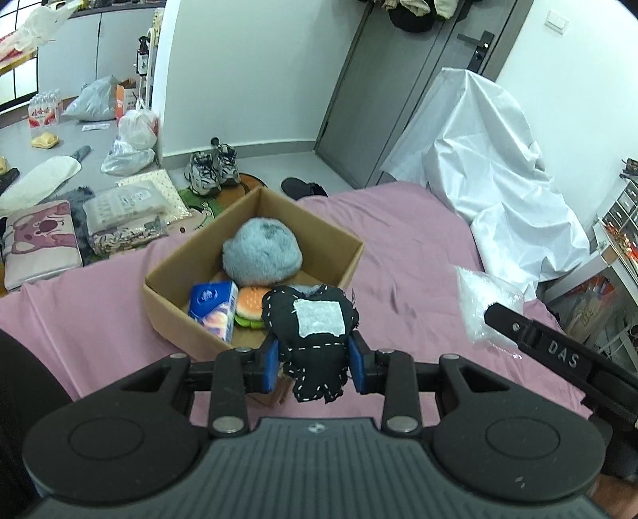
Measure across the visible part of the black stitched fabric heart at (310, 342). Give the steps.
Physical size ~ 5.1 cm
Endpoints: (310, 295), (310, 400)
Size in pixels = 400 - 295 = 105 px
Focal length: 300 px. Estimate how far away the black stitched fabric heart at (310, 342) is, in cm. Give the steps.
Distance = focal length * physical size / size in pixels = 300 * 5.1 / 105 = 14.6 cm
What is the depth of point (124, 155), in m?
1.026
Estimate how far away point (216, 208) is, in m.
1.117
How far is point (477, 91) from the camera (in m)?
0.631
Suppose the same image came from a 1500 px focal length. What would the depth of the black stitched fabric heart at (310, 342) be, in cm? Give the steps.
Distance = focal length * physical size / size in pixels = 1500 * 5.1 / 105 = 72.9 cm
